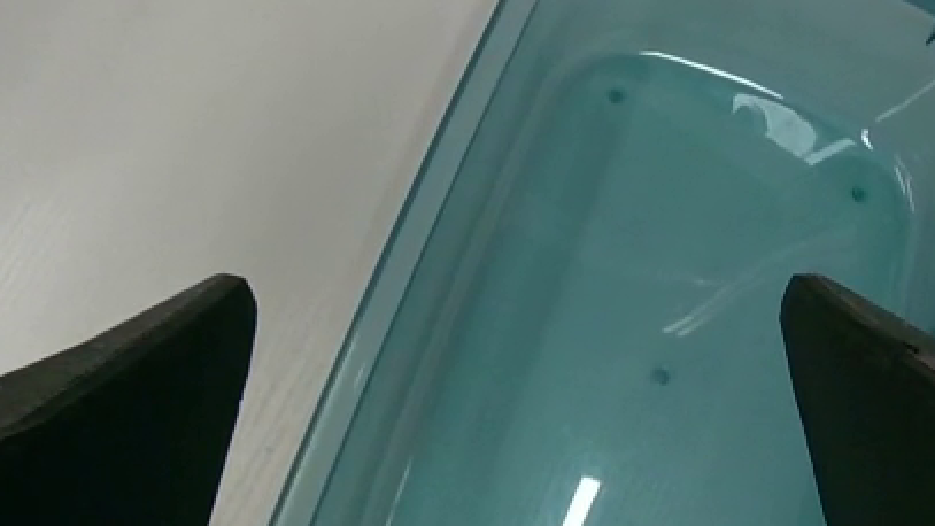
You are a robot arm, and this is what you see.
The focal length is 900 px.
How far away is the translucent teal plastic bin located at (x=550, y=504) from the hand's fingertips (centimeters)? 26.9
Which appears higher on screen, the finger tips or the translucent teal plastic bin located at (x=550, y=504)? the finger tips
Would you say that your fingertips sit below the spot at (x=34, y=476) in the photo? no
